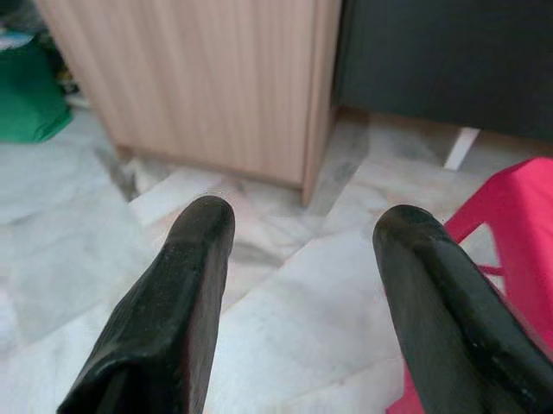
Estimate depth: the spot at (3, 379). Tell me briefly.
Close to 67.7 cm.

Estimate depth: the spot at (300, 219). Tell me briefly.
Close to 91.8 cm.

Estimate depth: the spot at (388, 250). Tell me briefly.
Close to 9.5 cm.

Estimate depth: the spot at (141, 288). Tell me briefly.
Close to 6.3 cm.

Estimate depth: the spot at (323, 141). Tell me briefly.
Close to 92.1 cm.

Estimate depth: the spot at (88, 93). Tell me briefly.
Close to 85.1 cm.

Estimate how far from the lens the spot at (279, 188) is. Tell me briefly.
Its depth is about 98.0 cm.

